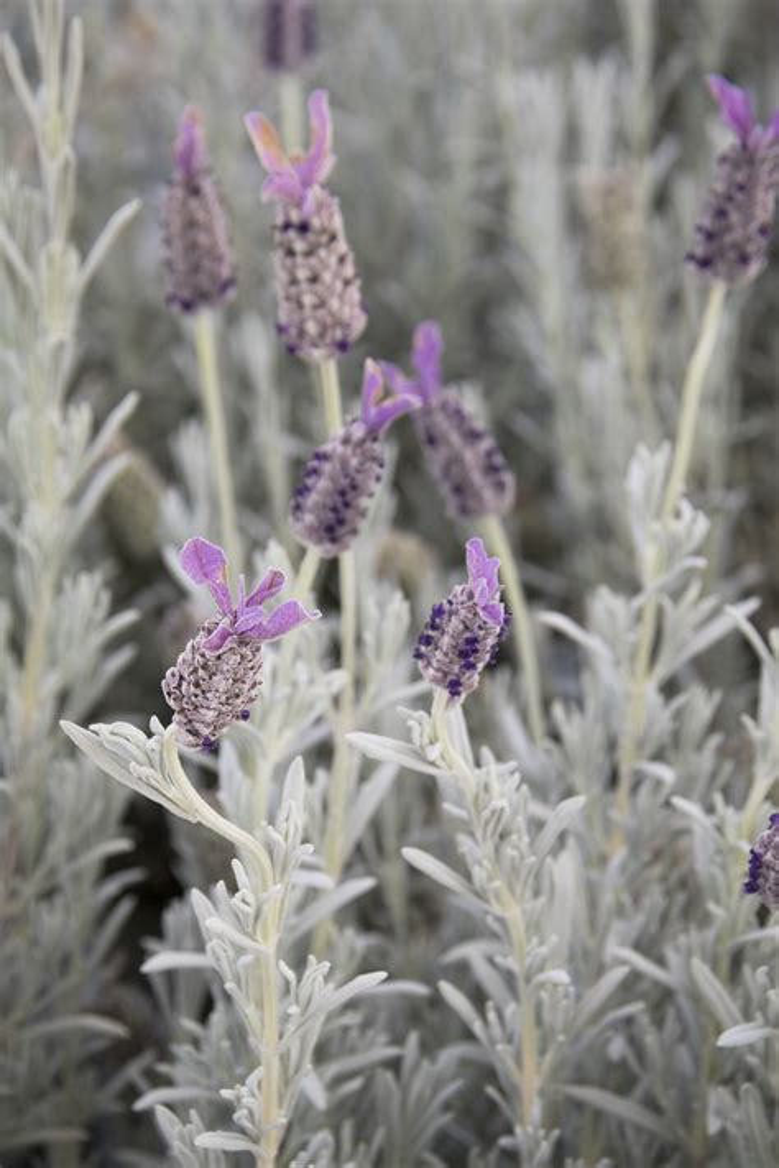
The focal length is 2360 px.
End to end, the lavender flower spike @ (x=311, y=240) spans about 0.050 m.
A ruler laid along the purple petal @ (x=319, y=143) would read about 0.018 m.
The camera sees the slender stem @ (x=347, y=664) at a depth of 0.475 m.
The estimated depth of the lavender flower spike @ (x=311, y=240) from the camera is 0.446 m.
